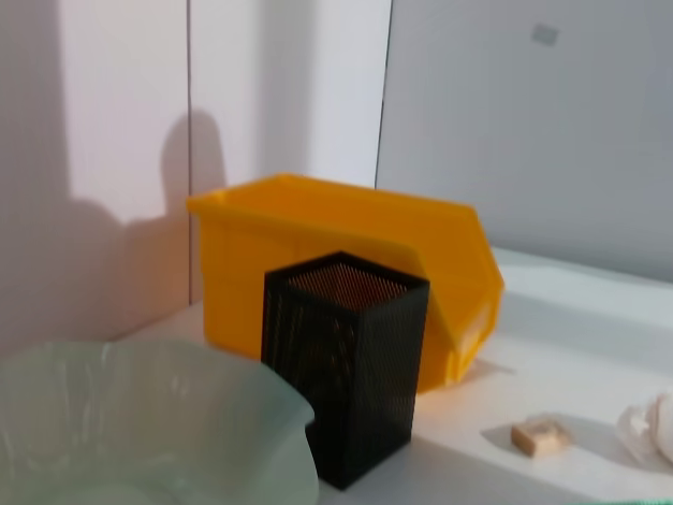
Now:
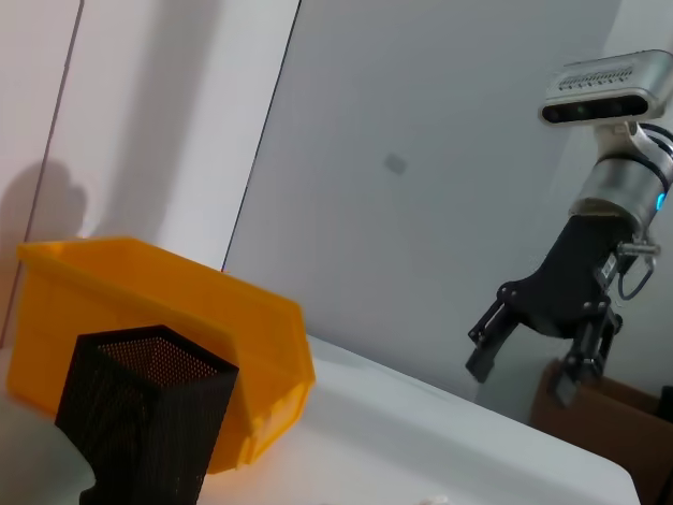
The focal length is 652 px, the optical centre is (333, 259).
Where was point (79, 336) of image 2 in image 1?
[266, 273]
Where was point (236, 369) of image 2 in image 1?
[427, 282]
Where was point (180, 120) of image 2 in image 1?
[307, 42]
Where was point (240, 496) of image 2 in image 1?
[453, 412]
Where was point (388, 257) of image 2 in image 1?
[552, 142]
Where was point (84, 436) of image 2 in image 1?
[292, 371]
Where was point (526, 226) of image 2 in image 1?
out of view
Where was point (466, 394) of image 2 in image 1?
[667, 276]
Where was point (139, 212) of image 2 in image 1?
[286, 148]
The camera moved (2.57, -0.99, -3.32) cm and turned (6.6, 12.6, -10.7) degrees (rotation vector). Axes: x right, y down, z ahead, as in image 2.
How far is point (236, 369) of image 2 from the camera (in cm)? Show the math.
In image 1: (427, 282)
Lens distortion: small
Without the rotation = (427, 282) rotated by (-6.6, -12.6, 10.7) degrees = (271, 361)
Shift in x = 271 - 236 = 35 px
Pixels from centre = 271 - 333 = -62 px
Depth = (focal length × move right - pixels from centre × move ahead) / shift = (652 × 2.57 - (-62) × (-3.32)) / 35 = (1675.64 - 205.84) / 35 = 1469.8 / 35 = 42.0 cm
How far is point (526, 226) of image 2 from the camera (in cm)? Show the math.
In image 1: out of view, so can't triangulate
Depth by eye ≈ 86.5 cm
